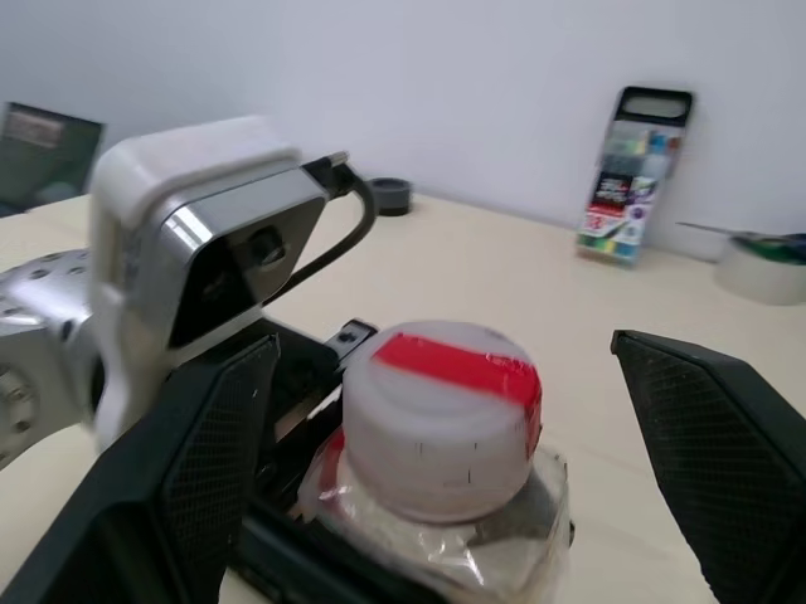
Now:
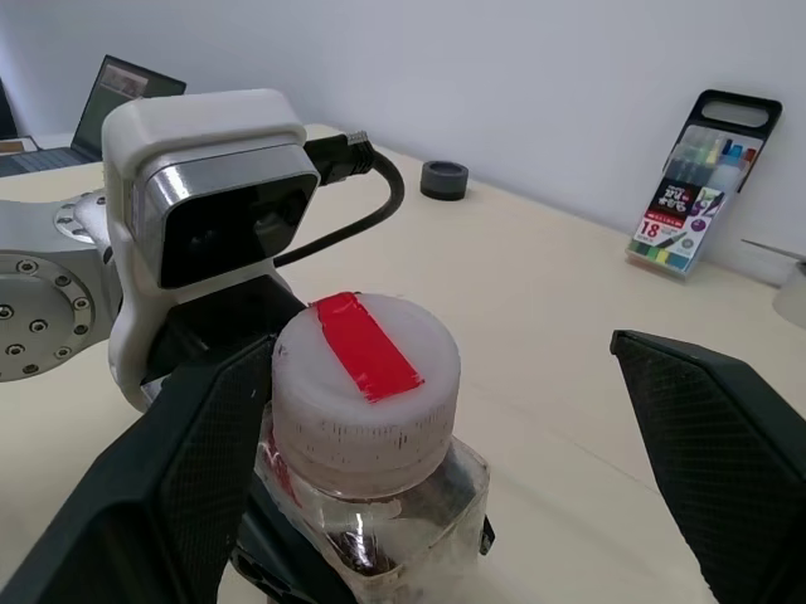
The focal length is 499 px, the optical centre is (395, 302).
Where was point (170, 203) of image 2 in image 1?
moved
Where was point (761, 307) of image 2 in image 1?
[704, 283]
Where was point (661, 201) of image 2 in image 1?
[599, 194]
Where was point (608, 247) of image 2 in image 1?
[557, 244]
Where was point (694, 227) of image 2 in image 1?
[634, 215]
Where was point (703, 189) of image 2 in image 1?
[635, 179]
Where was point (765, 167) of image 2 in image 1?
[688, 154]
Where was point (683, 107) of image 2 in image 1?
[606, 104]
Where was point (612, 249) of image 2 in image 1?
[561, 246]
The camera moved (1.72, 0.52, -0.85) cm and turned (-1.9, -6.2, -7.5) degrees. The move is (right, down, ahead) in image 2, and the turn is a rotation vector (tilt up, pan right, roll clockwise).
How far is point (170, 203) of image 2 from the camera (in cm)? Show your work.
Match in image 1: it moved, so can't triangulate
Depth: about 10.1 cm
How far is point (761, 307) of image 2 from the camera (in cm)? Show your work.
Match in image 1: (704, 283)
Lens distortion: small
With the camera's turn undone = (704, 283) rotated by (1.9, 6.2, 7.5) degrees = (785, 312)
Shift in x = 785 - 761 = 24 px
Pixels from centre = 785 - 395 = 390 px
Depth = (focal length * move right - pixels from centre * move ahead) / shift = (499 * 1.72 - 390 * (-0.85)) / 24 = (858.28 - (-331.5)) / 24 = 1189.78 / 24 = 49.6 cm
